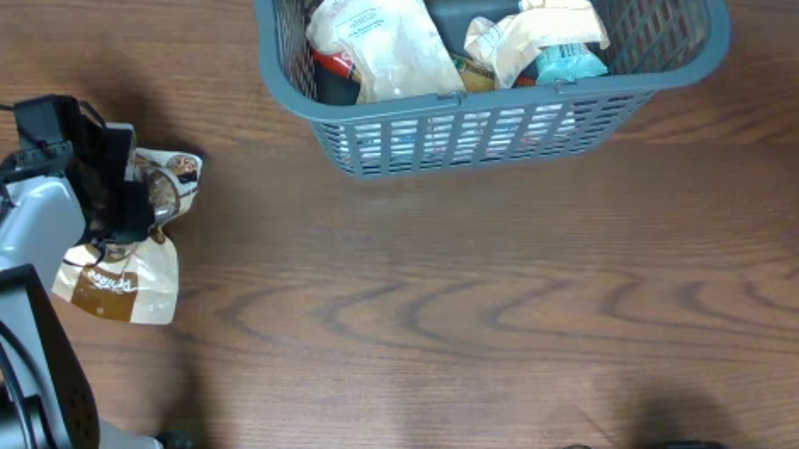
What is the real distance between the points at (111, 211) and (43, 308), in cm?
32.3
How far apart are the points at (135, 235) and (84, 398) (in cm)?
35.1
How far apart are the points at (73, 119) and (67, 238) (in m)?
0.17
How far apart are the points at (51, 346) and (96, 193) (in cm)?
24.7
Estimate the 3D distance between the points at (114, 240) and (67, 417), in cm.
38.9
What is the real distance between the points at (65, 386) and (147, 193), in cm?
38.7
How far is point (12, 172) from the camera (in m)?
0.65
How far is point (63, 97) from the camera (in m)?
0.73
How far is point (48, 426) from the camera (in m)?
0.44
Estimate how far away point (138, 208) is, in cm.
82.4
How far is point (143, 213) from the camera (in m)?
0.82
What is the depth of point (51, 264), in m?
0.56
